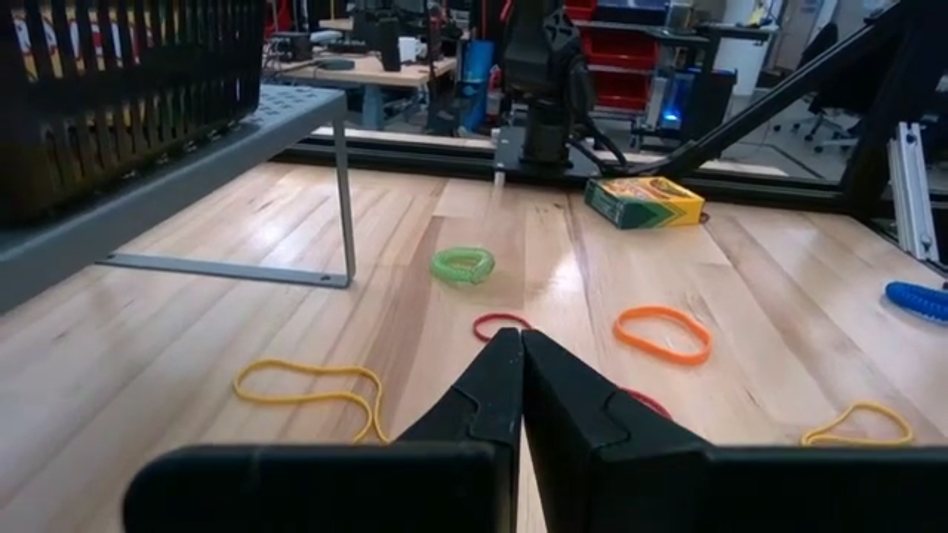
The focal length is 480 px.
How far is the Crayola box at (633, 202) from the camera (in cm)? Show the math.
True size ~ 11.2 cm
Opposite edges: (590, 204), (702, 200)
Size in pixels = sqrt((702 - 590)**2 + (204 - 200)**2) = 112 px
Distance = focal length * true size / size in pixels = 480 * 11.2 / 112 = 48.0 cm
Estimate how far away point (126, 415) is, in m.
0.24
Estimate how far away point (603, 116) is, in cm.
356.5
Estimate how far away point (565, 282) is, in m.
0.38
